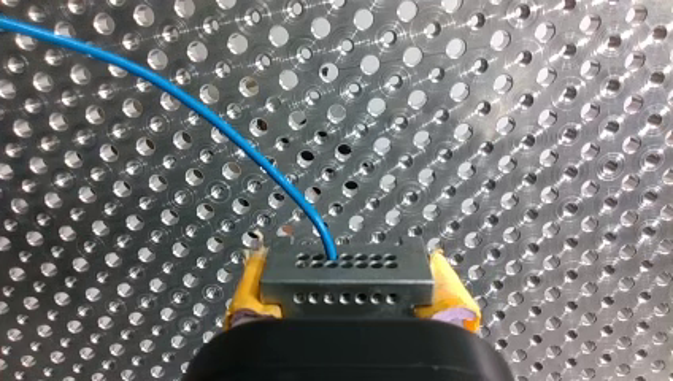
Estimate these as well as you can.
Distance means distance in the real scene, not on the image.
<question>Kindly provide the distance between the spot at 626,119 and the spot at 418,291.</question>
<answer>0.181 meters</answer>
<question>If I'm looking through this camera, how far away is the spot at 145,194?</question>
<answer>0.257 meters</answer>
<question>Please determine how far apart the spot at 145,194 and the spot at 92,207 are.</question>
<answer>0.031 meters</answer>
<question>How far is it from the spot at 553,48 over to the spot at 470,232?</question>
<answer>0.098 meters</answer>
